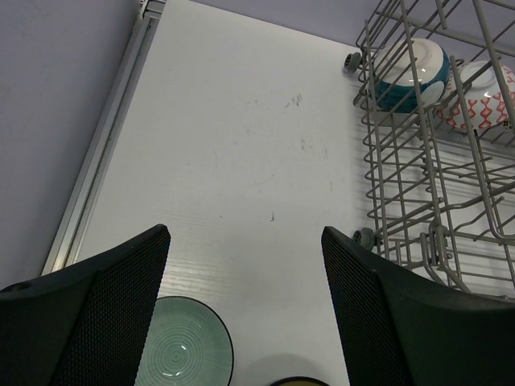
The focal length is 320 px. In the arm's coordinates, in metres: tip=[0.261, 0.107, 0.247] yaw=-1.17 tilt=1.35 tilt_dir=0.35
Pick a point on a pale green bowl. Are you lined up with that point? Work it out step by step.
Pale green bowl: at (188, 345)
Where the gripper would land if it went straight down: (204, 301)
Error right in the picture: about -0.015 m
Error up in the picture: about -0.047 m
Picture right, in the arm's axes = (cos(yaw), sin(yaw)) = (cos(-1.17), sin(-1.17)) = (0.390, -0.921)
Picture up, in the arm's axes = (-sin(yaw), cos(yaw)) = (0.921, 0.390)
Move = error right * picture right + error up * picture up = -0.015 * (0.390, -0.921) + (-0.047) * (0.921, 0.390) = (-0.049, -0.005) m
Goal = tip + move = (0.261, 0.107) + (-0.049, -0.005) = (0.212, 0.102) m
Distance to move = sqrt((-0.049)^2 + (-0.005)^2) = 0.049 m
Lined up (within 0.02 m)? 0.049 >= 0.02, so no
